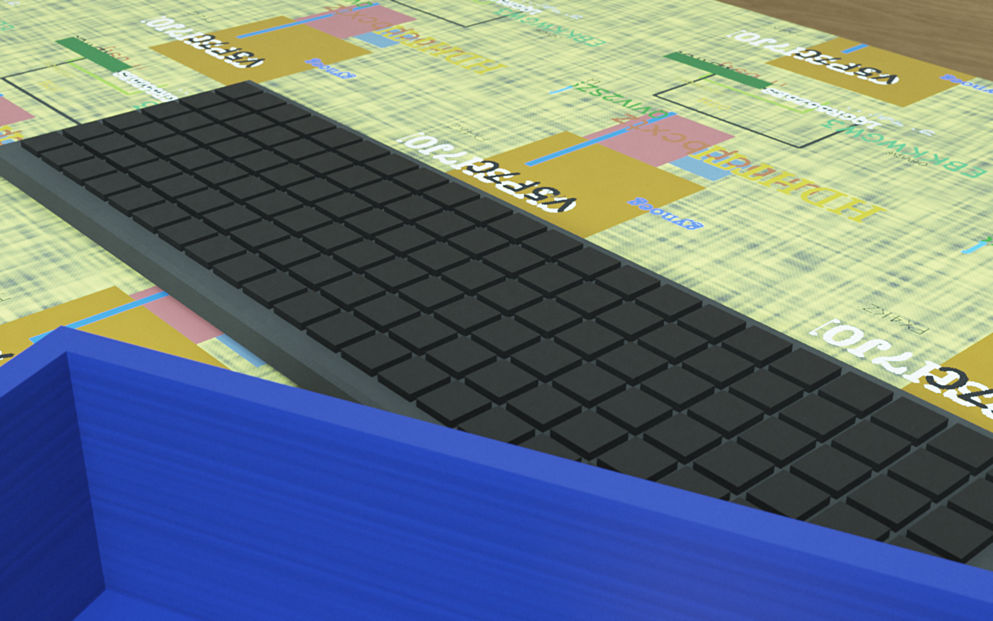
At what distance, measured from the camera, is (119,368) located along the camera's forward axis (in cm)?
32.3

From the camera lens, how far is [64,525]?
34.1 centimetres

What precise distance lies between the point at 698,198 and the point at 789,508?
0.235 m

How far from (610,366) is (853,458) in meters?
0.080

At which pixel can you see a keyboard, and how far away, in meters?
(498,319), 0.464 meters

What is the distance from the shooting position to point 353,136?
59.8 cm

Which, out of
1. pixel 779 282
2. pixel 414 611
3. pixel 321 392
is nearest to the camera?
pixel 414 611

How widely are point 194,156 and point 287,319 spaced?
0.470 ft

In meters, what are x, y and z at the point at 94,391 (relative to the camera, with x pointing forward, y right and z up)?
(0.330, -0.095, -0.019)

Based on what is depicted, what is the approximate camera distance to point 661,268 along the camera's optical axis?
1.739 feet

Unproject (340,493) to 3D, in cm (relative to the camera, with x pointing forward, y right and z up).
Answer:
(31.1, -3.5, -4.1)

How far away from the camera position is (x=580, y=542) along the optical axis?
288 millimetres

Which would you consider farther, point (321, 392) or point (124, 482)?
point (321, 392)

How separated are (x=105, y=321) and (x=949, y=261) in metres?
0.315

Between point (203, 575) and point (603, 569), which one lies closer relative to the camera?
point (603, 569)

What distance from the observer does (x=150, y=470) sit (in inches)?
13.16

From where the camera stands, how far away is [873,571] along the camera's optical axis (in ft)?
0.856

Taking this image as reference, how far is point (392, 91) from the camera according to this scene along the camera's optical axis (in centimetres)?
69.3
